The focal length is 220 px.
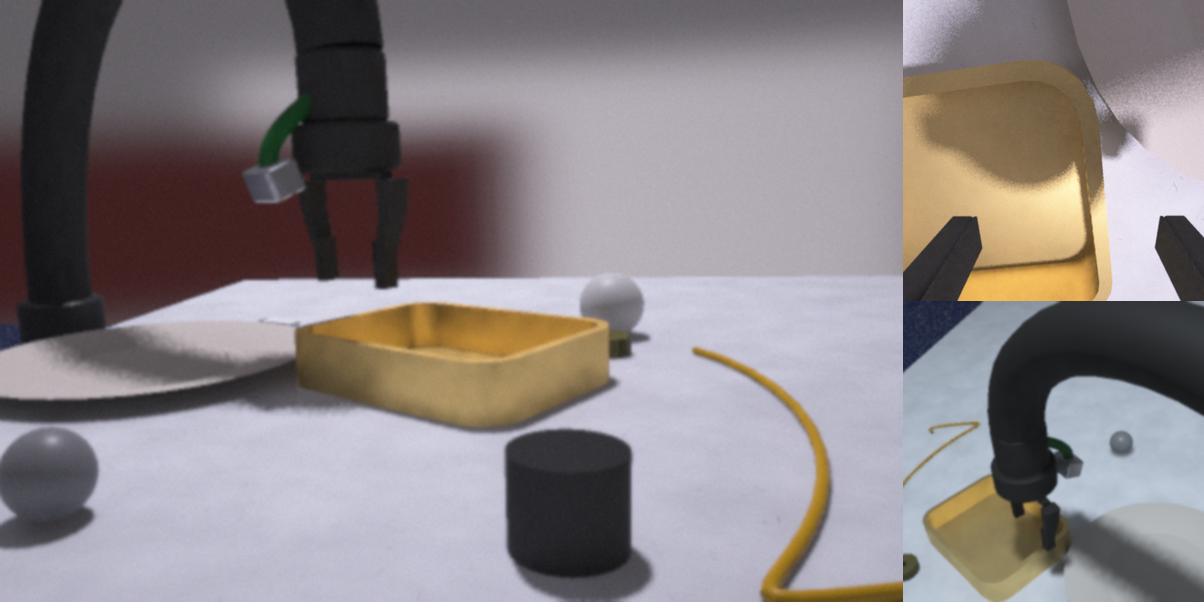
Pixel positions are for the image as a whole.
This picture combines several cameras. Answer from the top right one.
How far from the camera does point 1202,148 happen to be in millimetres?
125

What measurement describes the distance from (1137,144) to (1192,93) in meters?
0.04

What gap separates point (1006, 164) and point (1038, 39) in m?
0.08

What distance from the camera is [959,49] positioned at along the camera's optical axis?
12.8cm

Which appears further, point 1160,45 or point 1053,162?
point 1053,162

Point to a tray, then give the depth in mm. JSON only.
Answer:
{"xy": [991, 177], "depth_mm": 153}

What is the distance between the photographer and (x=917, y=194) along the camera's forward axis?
0.529 ft

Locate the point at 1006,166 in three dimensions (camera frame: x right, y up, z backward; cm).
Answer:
(-3.1, -1.1, -14.9)

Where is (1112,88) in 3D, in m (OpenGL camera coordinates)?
(0.031, 0.033, -0.115)

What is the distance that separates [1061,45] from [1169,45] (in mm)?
57

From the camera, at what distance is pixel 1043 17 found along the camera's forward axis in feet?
0.39

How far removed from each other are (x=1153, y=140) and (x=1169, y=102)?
2.2cm

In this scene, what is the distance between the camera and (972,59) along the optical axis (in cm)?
12.9

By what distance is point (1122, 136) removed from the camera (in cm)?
13.9

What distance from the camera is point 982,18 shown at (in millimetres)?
121

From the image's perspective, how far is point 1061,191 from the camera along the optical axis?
153mm

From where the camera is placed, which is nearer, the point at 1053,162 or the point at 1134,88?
the point at 1134,88
